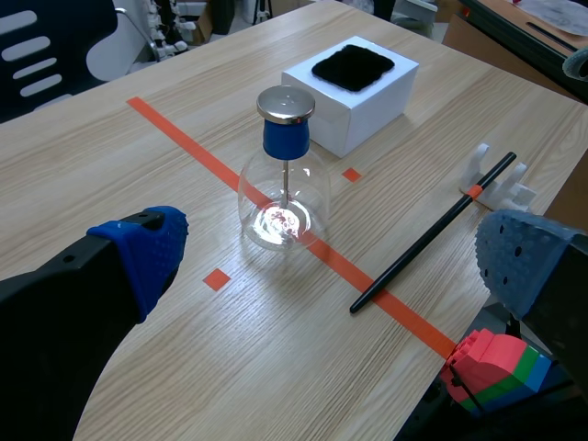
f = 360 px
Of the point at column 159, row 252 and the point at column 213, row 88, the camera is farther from the point at column 213, row 88.
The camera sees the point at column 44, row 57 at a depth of 0.857 meters.
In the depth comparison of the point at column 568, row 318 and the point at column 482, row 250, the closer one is the point at column 568, row 318.
